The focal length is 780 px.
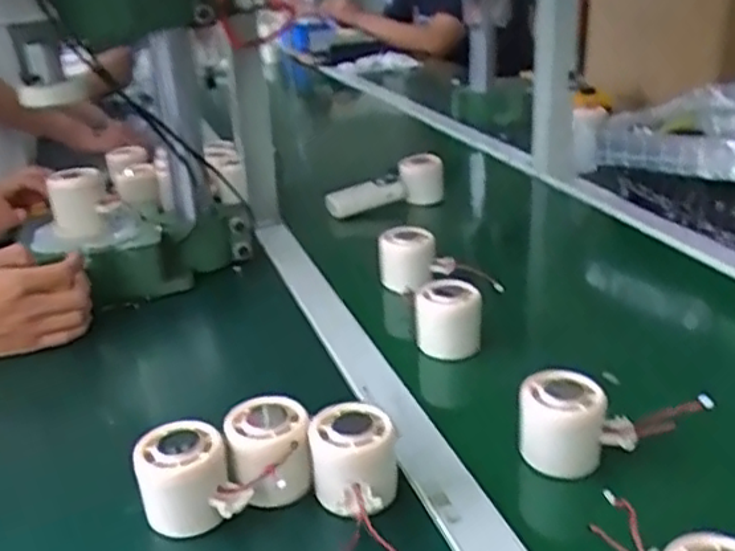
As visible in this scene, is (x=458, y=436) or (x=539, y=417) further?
(x=458, y=436)

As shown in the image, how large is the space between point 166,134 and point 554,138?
58.7 cm

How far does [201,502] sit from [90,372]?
0.348 m

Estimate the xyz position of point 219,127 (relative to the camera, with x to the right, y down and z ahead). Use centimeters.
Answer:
(-21.0, -20.9, 109.8)

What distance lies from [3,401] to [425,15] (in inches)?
94.01

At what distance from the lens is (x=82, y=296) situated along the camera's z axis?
0.732 metres

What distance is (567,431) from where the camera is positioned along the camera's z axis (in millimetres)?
531

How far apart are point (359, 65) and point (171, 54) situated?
136.2cm

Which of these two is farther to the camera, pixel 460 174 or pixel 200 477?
pixel 460 174

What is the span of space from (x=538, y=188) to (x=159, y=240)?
25.46 inches

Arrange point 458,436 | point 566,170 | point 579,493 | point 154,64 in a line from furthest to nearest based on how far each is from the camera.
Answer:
1. point 566,170
2. point 154,64
3. point 458,436
4. point 579,493

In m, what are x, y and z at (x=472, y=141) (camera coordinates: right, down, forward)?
(0.165, -0.212, 1.225)

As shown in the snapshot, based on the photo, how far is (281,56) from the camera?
98.08 inches

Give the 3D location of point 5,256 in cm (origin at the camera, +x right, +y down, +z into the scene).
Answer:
(-32.5, -1.7, 70.0)

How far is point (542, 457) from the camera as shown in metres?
0.539

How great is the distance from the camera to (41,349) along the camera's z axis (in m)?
0.740

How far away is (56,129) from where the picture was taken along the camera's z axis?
120.4 cm

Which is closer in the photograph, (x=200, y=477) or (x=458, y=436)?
(x=200, y=477)

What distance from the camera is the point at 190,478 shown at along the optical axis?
48.0cm

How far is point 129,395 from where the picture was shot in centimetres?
82.2

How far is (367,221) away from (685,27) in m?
0.843

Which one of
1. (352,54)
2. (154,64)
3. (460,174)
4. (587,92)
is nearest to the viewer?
(154,64)

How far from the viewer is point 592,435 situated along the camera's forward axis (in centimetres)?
53.8
